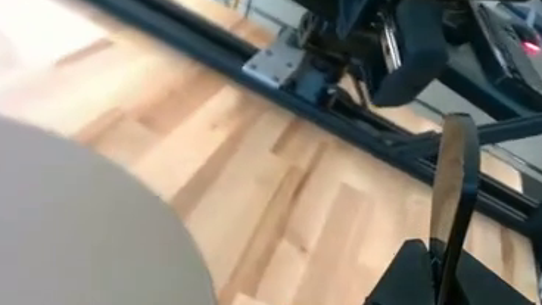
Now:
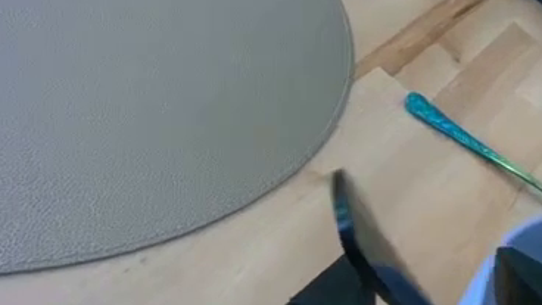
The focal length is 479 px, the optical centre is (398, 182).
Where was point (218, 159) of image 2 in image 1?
out of view
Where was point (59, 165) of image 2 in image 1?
out of view
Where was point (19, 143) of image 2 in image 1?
out of view
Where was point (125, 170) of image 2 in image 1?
out of view
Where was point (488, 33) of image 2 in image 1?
[324, 204]
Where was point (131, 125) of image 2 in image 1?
out of view
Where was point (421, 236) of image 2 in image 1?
out of view
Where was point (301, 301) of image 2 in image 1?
on the gripper
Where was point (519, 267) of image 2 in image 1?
on the gripper
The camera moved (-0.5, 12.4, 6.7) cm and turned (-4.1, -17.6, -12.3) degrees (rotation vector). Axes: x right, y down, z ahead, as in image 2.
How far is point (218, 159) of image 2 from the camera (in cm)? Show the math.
Match in image 1: out of view, so can't triangulate
Depth ≈ 23.7 cm
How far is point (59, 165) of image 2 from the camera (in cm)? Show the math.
Match in image 1: out of view, so can't triangulate
Depth ≈ 20.1 cm
